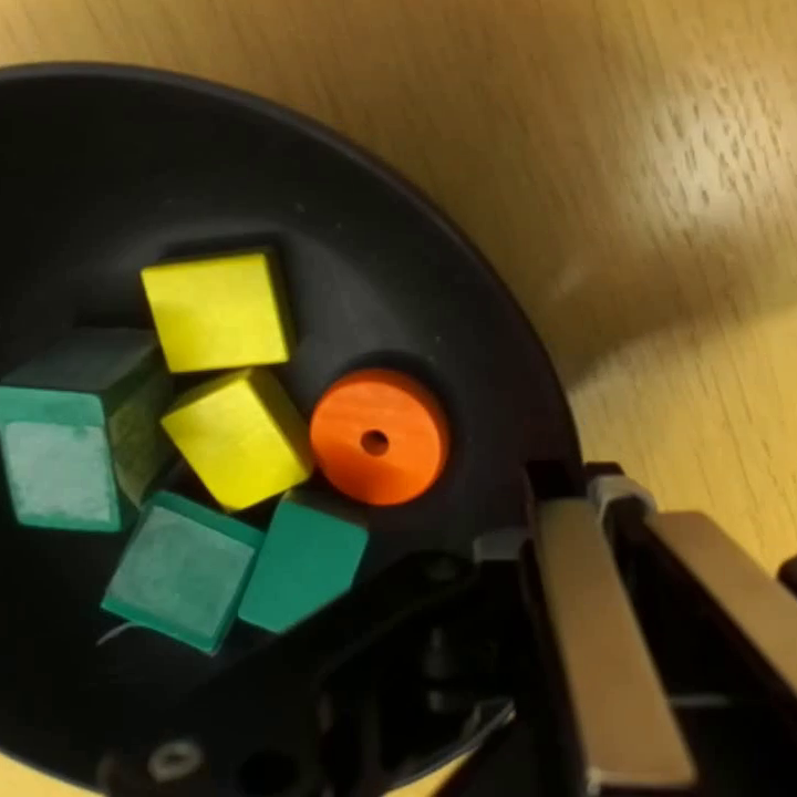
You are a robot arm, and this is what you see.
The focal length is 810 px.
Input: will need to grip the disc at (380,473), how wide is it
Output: 3.7 centimeters
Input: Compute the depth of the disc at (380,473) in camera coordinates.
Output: 21.3 centimeters
